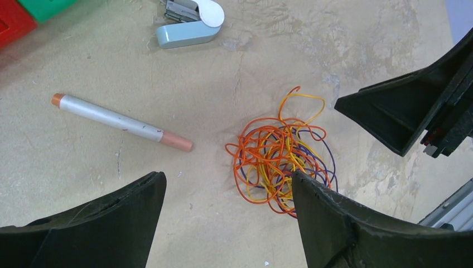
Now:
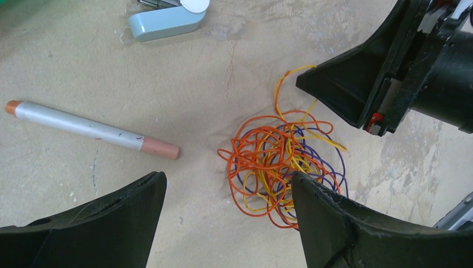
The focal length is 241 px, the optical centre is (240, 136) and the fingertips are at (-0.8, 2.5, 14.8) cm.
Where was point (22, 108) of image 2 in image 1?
[65, 100]
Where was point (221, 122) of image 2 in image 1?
[228, 121]
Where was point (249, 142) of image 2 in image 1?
[252, 139]
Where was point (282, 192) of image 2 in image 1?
[280, 184]
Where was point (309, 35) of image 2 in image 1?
[306, 50]
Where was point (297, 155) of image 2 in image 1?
[294, 153]
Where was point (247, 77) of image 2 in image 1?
[252, 83]
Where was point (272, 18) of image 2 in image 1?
[275, 34]
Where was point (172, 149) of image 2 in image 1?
[186, 142]
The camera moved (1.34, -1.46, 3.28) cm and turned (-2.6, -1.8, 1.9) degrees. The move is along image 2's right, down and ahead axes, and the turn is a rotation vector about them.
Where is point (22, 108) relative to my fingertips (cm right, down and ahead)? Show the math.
Same point in image 1: (65, 100)
Lens distortion: small
Corrected for the turn = (65, 100) rotated by (2.6, 1.8, -1.9) degrees = (74, 95)
Shift in x = 74 - 22 = 52 px
Pixels from centre = 74 - 240 = -166 px
Depth = (focal length × move right - pixels from centre × move ahead) / shift = (241 × 1.34 - (-166) × 3.28) / 52 = (322.94 - (-544.48)) / 52 = 867.42 / 52 = 16.7 cm
Right of the camera ≈ -15.3 cm
Down from the camera ≈ -2.0 cm
From the fingertips = (right, down, depth) - fingertips = (-15.3, -2.0, 16.7) - (-0.8, 2.5, 14.8) = (-14.5, -4.5, 1.9) cm
If I closed now, would that point be between the fingertips? no
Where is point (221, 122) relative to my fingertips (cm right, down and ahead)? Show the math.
Same point in image 1: (228, 121)
Lens distortion: small
Corrected for the turn = (228, 121) rotated by (2.6, 1.8, -1.9) degrees = (235, 110)
Shift in x = 235 - 221 = 14 px
Pixels from centre = 235 - 240 = -5 px
Depth = (focal length × move right - pixels from centre × move ahead) / shift = (241 × 1.34 - (-5) × 3.28) / 14 = (322.94 - (-16.4)) / 14 = 339.34 / 14 = 24.2 cm
Right of the camera = (x - centre x) × depth / focal length = (221 - 240) × 24.2 / 241 = -1.9 cm
Down from the camera = (y - centre y) × depth / focal length = (122 - 136) × 24.2 / 241 = -1.4 cm
From the fingertips = (right, down, depth) - fingertips = (-1.9, -1.4, 24.2) - (-0.8, 2.5, 14.8) = (-1.1, -3.9, 9.4) cm
If I closed now, would that point be between the fingertips? no
